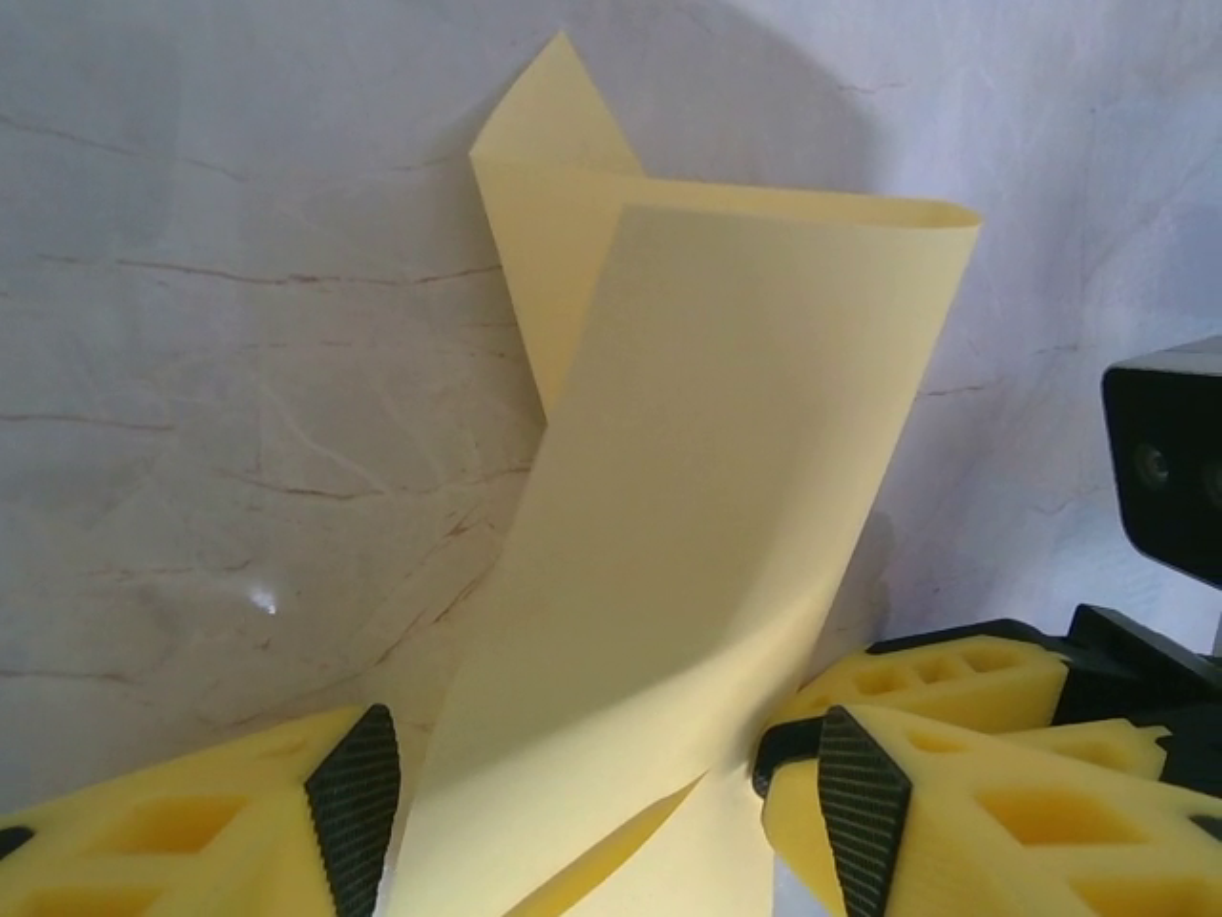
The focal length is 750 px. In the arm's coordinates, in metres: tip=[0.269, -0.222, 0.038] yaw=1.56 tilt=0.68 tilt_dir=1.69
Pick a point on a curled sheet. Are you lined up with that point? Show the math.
Curled sheet: pixel (596, 784)
Going straight down, the gripper lands at: (591, 732)
Error right in the image ≈ 0.003 m
Error up in the image ≈ -0.013 m
Image right, in the arm's axes = (cos(yaw), sin(yaw)) = (cos(1.56), sin(1.56)) = (0.011, 1.000)
Image up, in the arm's axes = (-sin(yaw), cos(yaw)) = (-1.000, 0.011)
Move = error right · image right + error up · image up = 0.003 · (0.011, 1.000) + (-0.013) · (-1.000, 0.011) = (0.013, 0.003) m
New position = tip + move = (0.269, -0.222) + (0.013, 0.003) = (0.282, -0.219) m
Distance to move = √(0.013² + 0.003²) = 0.013 m
Lined up (within 0.02 m)? 0.013 < 0.02, so yes
